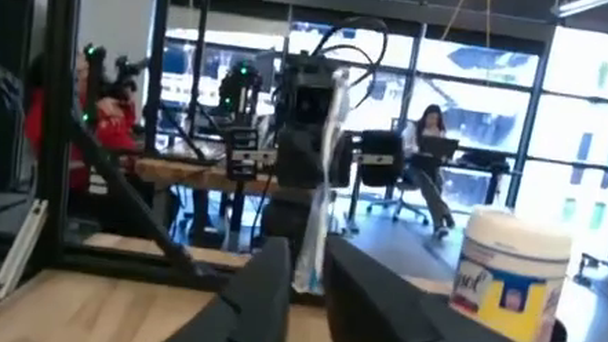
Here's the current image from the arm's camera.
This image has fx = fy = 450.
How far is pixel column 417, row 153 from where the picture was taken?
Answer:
I'd say 381.6 cm.
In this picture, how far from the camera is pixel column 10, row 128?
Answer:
About 331.3 cm from the camera.
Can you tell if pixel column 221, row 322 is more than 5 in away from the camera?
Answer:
nope
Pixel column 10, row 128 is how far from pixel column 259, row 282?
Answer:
That's roughly 397.3 cm.
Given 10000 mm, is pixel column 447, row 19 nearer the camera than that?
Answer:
yep
